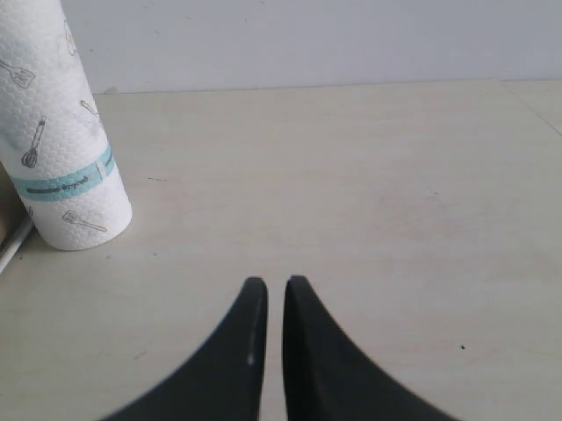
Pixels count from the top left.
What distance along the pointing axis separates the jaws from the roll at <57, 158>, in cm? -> ~22.0 centimetres
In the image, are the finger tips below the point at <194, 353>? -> no
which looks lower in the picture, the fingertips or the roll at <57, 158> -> the fingertips
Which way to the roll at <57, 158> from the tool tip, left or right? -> left
